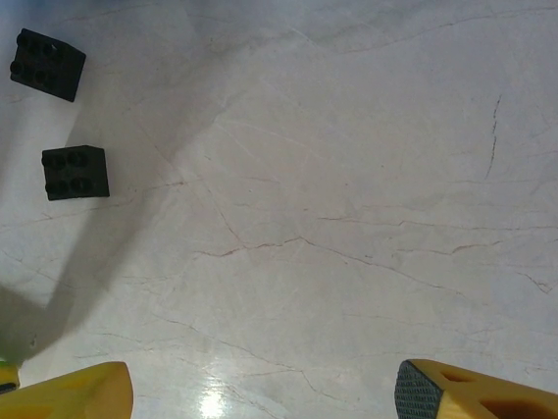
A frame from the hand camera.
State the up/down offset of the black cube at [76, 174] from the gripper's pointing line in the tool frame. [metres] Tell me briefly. Roughly 0.004 m up.
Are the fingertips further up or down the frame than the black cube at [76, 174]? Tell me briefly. The fingertips are further down in the frame.
